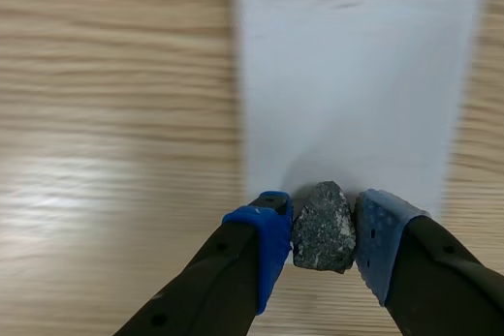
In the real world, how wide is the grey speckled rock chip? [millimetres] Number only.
21
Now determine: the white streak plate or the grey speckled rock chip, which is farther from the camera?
grey speckled rock chip
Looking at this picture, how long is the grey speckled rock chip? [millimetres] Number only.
32
